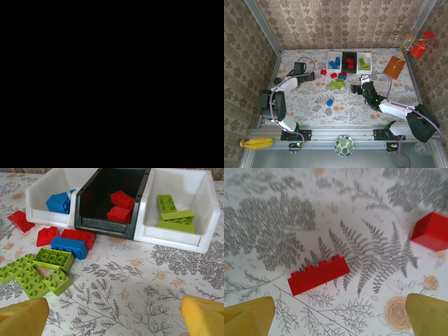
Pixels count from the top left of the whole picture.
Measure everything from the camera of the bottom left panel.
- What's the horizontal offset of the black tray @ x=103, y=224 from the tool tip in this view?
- 19 millimeters left
